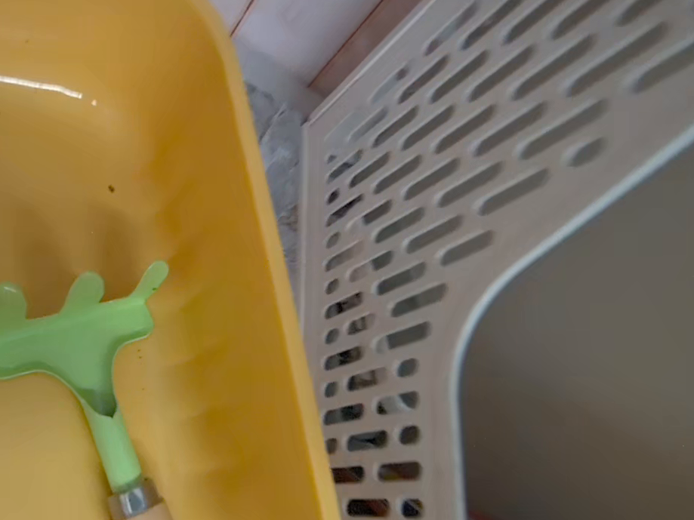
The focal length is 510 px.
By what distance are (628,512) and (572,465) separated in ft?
0.059

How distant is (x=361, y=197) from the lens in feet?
0.866

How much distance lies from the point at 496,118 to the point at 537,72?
0.055 ft

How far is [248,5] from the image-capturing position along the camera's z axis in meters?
0.318

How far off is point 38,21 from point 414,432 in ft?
0.692

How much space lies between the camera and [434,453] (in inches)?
7.24

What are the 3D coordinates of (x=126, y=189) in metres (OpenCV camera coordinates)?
(-0.101, -0.031, 0.221)

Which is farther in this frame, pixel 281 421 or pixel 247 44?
pixel 247 44

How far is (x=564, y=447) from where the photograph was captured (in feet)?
0.613

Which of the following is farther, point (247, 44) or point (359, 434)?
point (247, 44)

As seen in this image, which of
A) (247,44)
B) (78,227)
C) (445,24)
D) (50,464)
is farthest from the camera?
(247,44)

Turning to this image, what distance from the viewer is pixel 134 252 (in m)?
0.213

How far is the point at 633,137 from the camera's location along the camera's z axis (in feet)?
0.575

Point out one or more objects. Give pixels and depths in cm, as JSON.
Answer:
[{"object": "hand rake", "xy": [74, 342], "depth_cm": 16.9}]

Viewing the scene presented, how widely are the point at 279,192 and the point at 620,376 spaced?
0.178 meters

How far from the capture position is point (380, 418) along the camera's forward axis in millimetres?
206

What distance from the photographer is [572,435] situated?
187mm

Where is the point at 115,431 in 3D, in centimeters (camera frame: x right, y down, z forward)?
(-8.5, 6.0, 17.1)
